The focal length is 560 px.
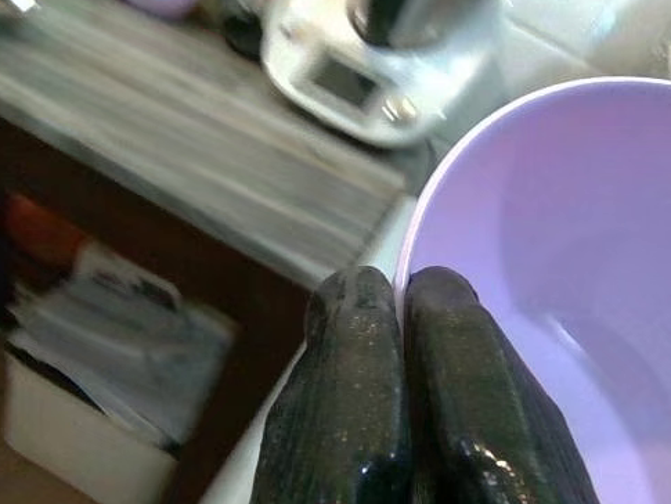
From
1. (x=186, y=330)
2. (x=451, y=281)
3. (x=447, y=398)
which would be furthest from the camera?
(x=186, y=330)

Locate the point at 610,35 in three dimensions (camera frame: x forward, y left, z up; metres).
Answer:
(0.955, -0.466, 0.366)

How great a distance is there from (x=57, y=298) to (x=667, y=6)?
110.6 centimetres

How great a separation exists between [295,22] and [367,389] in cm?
83.7

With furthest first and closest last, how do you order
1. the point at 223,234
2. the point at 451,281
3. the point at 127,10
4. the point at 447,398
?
the point at 127,10 > the point at 223,234 > the point at 451,281 > the point at 447,398

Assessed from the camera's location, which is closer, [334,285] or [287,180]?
[334,285]

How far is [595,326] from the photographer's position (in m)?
0.15

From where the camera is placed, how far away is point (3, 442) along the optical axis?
38.58 inches

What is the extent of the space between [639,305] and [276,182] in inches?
16.80

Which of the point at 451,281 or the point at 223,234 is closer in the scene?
the point at 451,281

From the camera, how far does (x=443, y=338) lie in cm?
7.1

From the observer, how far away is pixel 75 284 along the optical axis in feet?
3.21

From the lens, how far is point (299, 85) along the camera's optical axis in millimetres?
790

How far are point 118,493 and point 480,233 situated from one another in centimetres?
98.4

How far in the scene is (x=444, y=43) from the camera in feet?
2.69

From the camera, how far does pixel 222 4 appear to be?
104.4 cm

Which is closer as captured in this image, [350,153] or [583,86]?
[583,86]

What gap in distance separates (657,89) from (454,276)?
0.07m

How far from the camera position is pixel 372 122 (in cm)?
77.3

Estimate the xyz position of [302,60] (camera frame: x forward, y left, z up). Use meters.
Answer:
(0.802, 0.046, 0.271)

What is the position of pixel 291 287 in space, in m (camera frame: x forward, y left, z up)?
(0.442, 0.034, -0.027)

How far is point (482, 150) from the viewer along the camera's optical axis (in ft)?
0.37

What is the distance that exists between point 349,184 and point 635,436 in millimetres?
516
